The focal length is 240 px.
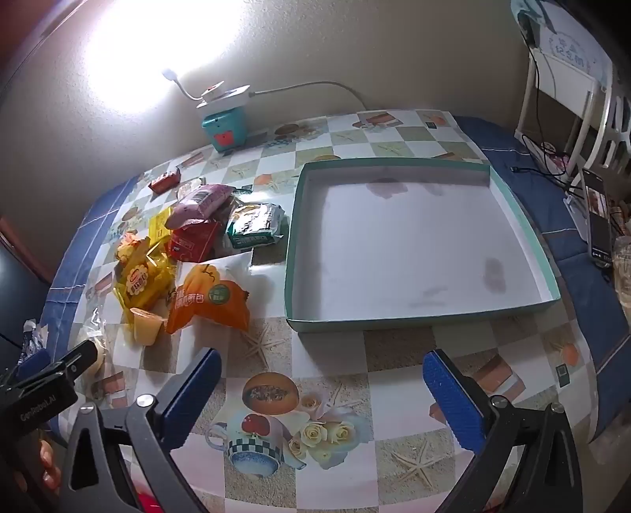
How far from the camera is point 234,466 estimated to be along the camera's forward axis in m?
0.16

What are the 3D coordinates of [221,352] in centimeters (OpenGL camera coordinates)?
(-9.7, -7.4, -21.9)

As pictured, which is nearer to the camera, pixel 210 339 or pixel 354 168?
pixel 210 339

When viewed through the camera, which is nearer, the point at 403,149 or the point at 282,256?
the point at 282,256

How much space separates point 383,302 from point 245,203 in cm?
23.8

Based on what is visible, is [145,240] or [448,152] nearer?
[145,240]

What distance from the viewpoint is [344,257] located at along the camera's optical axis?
0.25 meters

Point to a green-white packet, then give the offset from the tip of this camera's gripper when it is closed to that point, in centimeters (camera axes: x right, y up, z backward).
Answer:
(256,225), offset (-7.3, 9.6, -13.6)

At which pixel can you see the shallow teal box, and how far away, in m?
(300, 221), 0.273 m

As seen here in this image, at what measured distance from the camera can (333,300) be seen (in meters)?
0.23

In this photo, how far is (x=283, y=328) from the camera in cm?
22.5

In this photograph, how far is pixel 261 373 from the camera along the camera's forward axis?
20.4cm

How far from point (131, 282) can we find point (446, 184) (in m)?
0.44

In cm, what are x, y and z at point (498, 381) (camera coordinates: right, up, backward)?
(16.4, -9.5, -16.4)

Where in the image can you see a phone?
(599,221)

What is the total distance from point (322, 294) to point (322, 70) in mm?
458

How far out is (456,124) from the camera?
38.1cm

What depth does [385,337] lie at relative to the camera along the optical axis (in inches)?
8.14

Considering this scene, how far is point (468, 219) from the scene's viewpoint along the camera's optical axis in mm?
259

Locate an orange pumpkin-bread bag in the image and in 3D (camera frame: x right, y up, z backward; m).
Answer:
[212,300], at (-0.097, -0.020, -0.205)

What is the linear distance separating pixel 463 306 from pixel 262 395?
0.676ft
